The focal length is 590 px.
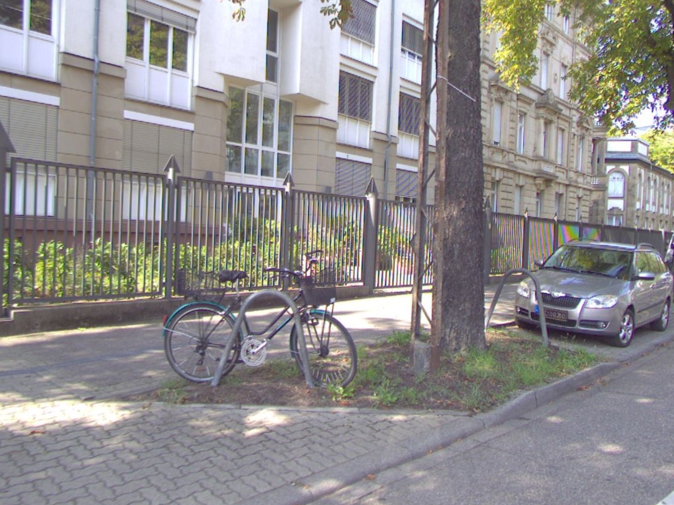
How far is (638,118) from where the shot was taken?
50.8 feet

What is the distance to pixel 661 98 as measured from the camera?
612 inches

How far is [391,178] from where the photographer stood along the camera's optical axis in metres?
22.9

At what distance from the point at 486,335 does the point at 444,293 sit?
7.91 feet

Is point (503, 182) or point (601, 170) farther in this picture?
point (601, 170)

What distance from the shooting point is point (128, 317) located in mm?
7785

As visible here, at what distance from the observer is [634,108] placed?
50.3 feet

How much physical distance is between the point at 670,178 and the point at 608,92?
158 feet

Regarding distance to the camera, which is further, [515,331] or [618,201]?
[618,201]

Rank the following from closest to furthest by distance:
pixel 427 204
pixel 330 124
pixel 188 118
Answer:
1. pixel 427 204
2. pixel 188 118
3. pixel 330 124

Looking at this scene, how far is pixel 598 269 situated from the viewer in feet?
35.6

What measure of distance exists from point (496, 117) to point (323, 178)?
43.6 ft

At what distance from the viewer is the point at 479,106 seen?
254 inches

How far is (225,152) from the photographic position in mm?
18876

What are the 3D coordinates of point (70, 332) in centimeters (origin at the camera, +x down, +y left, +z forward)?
(93, 318, 679)

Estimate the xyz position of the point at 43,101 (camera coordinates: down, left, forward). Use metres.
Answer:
(-3.24, 6.53, 12.47)

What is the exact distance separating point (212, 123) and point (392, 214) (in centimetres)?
631

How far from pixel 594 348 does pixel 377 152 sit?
1456cm

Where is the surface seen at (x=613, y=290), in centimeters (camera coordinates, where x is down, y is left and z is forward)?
(53, -399, 893)

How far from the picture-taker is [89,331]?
7.00 m

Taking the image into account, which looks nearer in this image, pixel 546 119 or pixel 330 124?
pixel 330 124

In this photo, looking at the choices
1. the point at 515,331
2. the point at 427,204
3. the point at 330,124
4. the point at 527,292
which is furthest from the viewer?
the point at 330,124

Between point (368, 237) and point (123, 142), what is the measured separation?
664 cm
